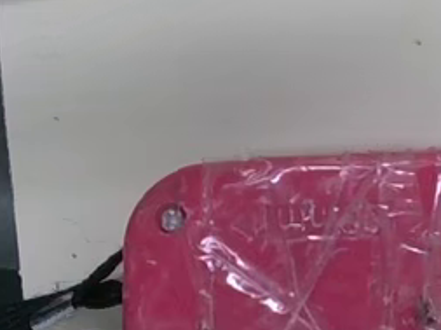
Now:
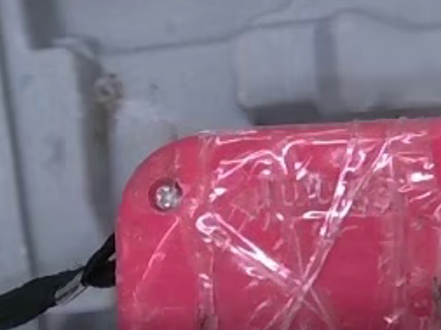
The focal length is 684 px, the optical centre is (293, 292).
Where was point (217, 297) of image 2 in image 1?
moved
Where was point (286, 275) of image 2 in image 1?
moved
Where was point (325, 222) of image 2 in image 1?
moved
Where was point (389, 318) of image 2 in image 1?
moved
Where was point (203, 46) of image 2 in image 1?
out of view
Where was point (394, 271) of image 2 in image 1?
moved
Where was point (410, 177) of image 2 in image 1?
moved
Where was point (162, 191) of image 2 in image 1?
moved
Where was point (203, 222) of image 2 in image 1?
moved
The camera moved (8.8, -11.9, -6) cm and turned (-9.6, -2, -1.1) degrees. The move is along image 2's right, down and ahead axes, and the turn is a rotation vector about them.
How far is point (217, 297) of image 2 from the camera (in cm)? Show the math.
Match in image 1: it moved, so can't triangulate
Estimated depth ≈ 8.7 cm
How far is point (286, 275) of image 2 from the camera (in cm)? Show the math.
Match in image 1: it moved, so can't triangulate
Estimated depth ≈ 8.7 cm
